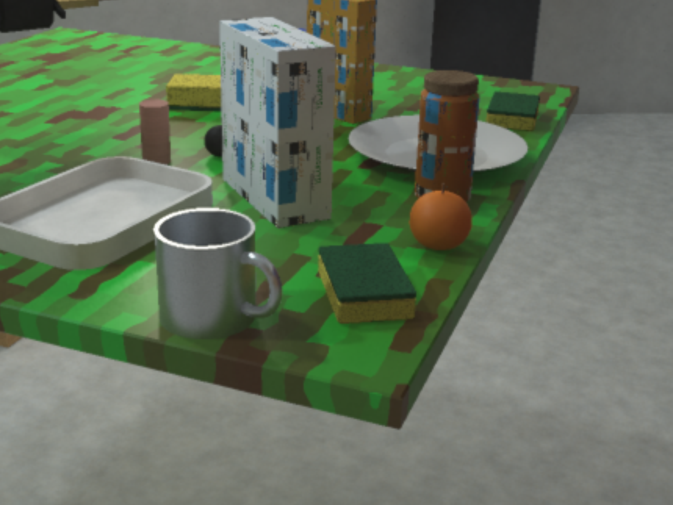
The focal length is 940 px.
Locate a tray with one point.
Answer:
[91, 211]

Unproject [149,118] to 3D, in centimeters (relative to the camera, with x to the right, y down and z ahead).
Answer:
(-22.3, -16.1, 111.8)

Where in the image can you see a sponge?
(194, 93)

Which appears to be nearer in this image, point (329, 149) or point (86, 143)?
point (329, 149)

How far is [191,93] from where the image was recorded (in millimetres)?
1350

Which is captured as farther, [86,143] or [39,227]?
[86,143]

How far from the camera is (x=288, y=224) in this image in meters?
0.99

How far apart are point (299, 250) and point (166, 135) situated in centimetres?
29.9

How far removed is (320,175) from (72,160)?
0.36 m

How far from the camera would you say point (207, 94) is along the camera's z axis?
1.35 meters

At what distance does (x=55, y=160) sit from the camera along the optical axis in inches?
45.46

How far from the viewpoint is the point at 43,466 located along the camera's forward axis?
199.2 centimetres

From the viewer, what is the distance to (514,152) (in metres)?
1.18

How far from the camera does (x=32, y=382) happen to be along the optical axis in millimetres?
2279

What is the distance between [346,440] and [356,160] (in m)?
1.06

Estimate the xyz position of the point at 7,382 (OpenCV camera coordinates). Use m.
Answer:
(-0.794, 0.313, 2.276)

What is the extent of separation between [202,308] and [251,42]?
32.8cm

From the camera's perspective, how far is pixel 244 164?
103.5 centimetres
